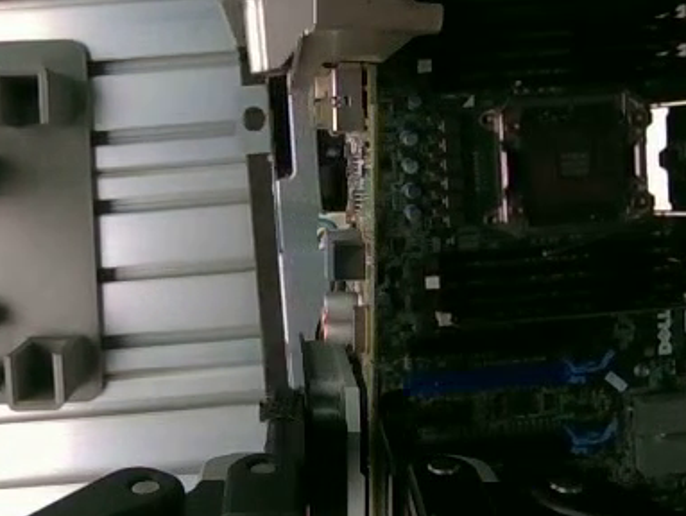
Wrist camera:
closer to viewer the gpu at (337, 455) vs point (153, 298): the gpu at (337, 455)
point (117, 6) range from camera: 38.4 centimetres
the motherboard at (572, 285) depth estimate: 40.5 centimetres
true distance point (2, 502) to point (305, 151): 31.3 centimetres
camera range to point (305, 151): 25.3 centimetres
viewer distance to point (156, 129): 39.5 centimetres
